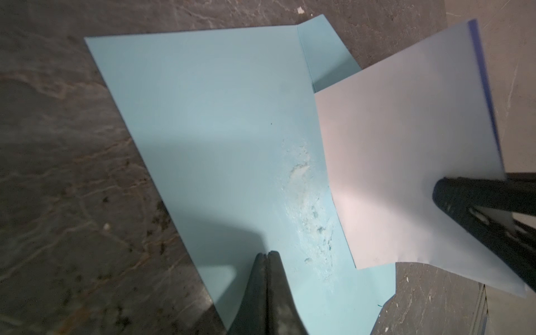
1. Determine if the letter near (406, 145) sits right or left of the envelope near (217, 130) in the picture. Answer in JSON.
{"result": "right"}
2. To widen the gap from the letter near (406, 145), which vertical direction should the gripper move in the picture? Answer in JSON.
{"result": "down"}
